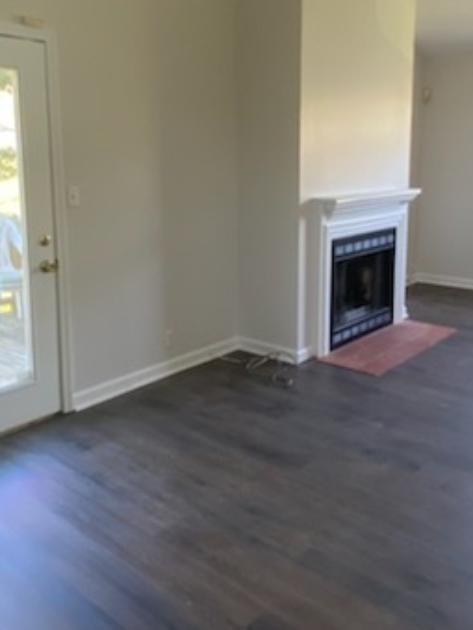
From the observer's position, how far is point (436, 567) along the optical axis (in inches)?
91.0

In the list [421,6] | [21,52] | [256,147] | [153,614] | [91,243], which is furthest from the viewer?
[421,6]

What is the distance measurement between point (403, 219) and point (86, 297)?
2.97m

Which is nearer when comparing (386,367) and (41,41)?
(41,41)

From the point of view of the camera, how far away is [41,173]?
10.3ft

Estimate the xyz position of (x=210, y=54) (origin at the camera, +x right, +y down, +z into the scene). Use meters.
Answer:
(-0.18, -1.82, 4.04)

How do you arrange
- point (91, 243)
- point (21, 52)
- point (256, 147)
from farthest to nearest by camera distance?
point (256, 147) > point (91, 243) > point (21, 52)

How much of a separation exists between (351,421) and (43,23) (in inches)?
107

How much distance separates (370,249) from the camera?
16.1 feet

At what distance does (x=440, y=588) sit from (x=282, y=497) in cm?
75

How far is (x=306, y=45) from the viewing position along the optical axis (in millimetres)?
3954

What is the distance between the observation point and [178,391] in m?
3.93

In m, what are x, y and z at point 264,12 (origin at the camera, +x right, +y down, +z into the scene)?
(0.19, -2.11, 4.03)

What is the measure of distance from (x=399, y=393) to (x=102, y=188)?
2210 mm

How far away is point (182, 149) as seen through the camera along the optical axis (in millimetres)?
3981

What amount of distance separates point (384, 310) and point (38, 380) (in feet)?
10.1

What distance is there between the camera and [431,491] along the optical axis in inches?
110

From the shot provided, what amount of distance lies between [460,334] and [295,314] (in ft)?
5.26

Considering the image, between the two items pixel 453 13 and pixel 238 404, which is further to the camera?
pixel 453 13

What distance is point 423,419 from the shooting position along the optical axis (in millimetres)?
3534

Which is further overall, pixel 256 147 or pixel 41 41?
pixel 256 147

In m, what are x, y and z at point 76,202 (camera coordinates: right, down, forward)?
(-0.92, -0.66, 3.39)

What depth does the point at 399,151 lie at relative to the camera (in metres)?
5.16
